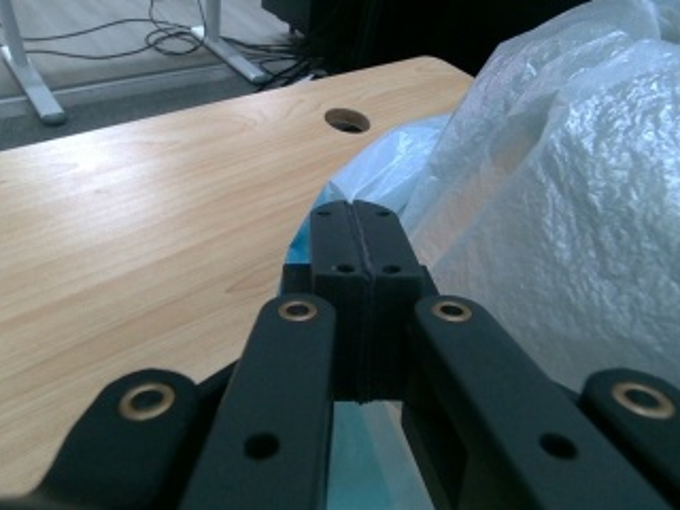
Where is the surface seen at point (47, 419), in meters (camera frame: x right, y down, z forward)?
(-0.143, 0.081, 0.218)

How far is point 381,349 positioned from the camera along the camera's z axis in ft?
0.299

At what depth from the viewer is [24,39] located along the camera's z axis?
65.79 inches

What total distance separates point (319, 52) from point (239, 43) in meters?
0.385

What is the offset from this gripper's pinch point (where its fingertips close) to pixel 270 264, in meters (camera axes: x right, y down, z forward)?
(-0.048, 0.011, 0.211)

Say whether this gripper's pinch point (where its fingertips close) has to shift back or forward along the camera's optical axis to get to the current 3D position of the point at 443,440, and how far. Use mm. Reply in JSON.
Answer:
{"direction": "back", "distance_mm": 33}

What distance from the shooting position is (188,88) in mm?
1667

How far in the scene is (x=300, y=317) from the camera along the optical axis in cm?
7.6

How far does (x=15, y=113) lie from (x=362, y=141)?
139.4 centimetres

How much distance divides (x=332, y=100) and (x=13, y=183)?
12.39 inches

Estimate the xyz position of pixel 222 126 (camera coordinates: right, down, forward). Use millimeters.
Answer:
(-110, -120, 426)

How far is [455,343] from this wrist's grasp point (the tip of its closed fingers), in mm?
45

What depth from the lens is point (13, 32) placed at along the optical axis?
55.81 inches

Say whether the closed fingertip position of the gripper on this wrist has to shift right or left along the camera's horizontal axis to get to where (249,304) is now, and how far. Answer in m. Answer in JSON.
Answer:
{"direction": "left", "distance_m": 0.058}

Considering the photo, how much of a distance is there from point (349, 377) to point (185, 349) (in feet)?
0.632

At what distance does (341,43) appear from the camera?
1804 mm

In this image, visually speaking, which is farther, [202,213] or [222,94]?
[222,94]

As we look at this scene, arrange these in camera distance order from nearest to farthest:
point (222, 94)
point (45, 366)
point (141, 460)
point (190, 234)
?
point (141, 460)
point (45, 366)
point (190, 234)
point (222, 94)

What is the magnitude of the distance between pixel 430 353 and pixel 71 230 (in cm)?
30.5

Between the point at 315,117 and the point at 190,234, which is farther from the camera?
the point at 315,117

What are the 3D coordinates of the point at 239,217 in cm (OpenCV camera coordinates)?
(-7.6, -2.8, 34.4)

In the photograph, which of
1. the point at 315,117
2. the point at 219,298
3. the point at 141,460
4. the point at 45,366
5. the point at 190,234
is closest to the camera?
the point at 141,460

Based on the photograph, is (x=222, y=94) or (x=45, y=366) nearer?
(x=45, y=366)

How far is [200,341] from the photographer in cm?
26.6

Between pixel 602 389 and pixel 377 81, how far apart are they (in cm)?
54.9

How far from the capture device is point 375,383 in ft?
0.306

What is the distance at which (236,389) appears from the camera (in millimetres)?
59
